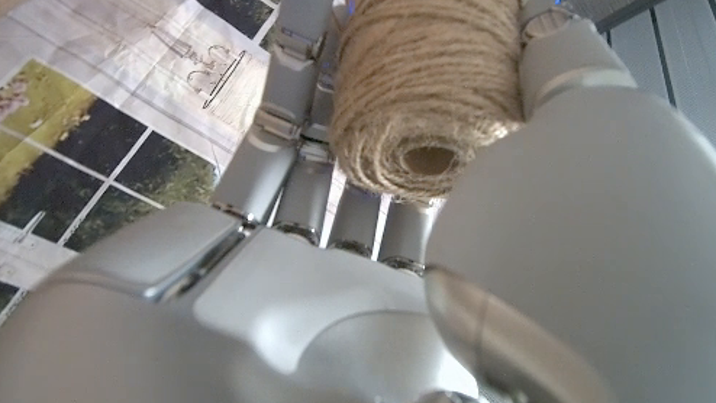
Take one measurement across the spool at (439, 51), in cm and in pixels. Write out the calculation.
True span ~ 5.1 cm
Edges: (340, 50), (520, 52)
Span in the image = sqrt((520 - 340)**2 + (52 - 50)**2) = 180 px
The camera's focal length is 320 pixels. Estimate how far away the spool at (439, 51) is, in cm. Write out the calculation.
Distance = focal length * true span / span in the image = 320 * 5.1 / 180 = 9.1 cm
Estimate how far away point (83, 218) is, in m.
0.349
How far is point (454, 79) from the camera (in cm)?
8.0
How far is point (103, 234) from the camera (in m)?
0.355
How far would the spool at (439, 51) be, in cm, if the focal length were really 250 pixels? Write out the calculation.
Distance = focal length * true span / span in the image = 250 * 5.1 / 180 = 7.1 cm
